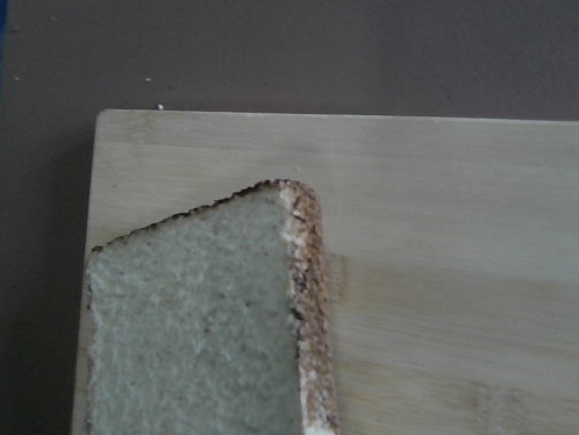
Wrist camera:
Question: Could you estimate how far the spot at pixel (108, 94) is from the camera in centimeters?
Answer: 26.3 cm.

Question: Could you estimate how far the spot at pixel (251, 54) is from the camera in centimeters?
Answer: 24.1 cm.

Question: Could you estimate how far the spot at pixel (118, 219) is from the camera in centimeters?
Answer: 24.5 cm.

Question: Could you estimate how far the spot at pixel (472, 91) is from the camera in centimeters?
Answer: 21.4 cm.

Question: Could you estimate how far the spot at pixel (11, 236) is from the camera in centimeters?
Answer: 27.6 cm.

Question: Could you estimate how far the spot at pixel (393, 330) is from the camera in centimeters?
Answer: 20.9 cm.

Question: What's the camera depth reading for the spot at pixel (141, 279) in centimeters?
Answer: 19.4 cm.

Question: What's the as-the-crow-flies distance from the spot at pixel (11, 236) to the spot at pixel (108, 94) in centimeters?
Answer: 9.2 cm.

